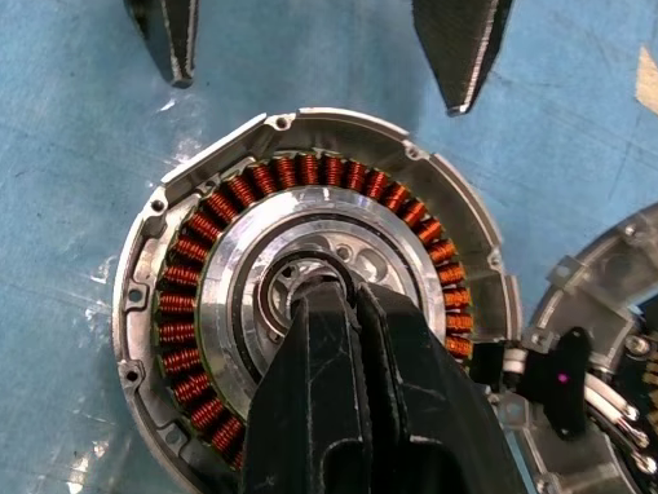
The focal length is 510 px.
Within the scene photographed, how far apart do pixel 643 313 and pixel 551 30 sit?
15.5cm

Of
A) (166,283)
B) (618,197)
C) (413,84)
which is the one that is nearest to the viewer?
(166,283)

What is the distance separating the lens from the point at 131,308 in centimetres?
10.3

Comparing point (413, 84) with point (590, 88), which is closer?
point (413, 84)

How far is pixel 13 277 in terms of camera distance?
123mm

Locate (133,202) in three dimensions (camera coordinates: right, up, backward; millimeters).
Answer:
(-54, 12, -138)

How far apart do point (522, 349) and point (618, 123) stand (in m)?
0.16

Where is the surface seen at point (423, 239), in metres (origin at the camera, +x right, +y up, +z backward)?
(0.023, 0.002, -0.126)

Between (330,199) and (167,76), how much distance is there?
46 millimetres

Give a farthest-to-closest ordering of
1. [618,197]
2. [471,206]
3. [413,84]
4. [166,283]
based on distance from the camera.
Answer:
1. [618,197]
2. [413,84]
3. [471,206]
4. [166,283]

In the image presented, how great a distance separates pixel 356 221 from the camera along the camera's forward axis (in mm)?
121

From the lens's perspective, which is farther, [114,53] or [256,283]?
[114,53]

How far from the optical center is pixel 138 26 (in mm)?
93

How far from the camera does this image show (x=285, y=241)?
11.3 centimetres

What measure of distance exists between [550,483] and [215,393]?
0.07m

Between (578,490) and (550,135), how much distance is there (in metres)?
0.15

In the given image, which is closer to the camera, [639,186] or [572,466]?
[572,466]

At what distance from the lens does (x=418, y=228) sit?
127 millimetres

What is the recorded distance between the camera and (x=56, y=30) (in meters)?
0.14

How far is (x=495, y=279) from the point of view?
128 mm

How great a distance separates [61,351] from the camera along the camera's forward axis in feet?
0.41

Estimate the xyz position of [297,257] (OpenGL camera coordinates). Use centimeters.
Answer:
(-0.7, -0.3, -11.2)

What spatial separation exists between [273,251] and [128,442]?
64mm
